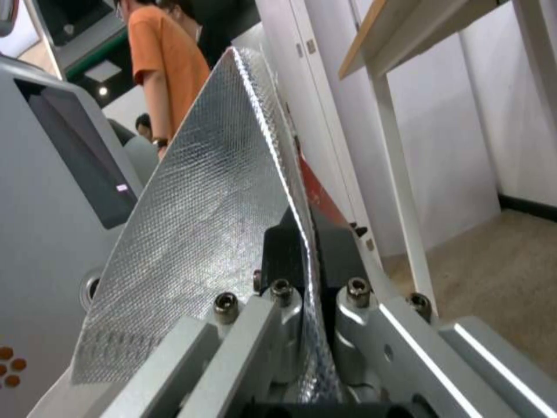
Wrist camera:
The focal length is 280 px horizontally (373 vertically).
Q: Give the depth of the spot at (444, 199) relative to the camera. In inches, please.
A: approx. 52.8 in
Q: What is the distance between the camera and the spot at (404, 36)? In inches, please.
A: approx. 21.9 in
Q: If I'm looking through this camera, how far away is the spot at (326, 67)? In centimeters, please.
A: approx. 128.6 cm
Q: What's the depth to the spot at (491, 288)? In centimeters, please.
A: approx. 94.8 cm
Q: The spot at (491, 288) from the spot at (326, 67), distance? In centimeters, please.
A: approx. 92.2 cm
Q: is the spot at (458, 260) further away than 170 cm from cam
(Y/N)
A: N
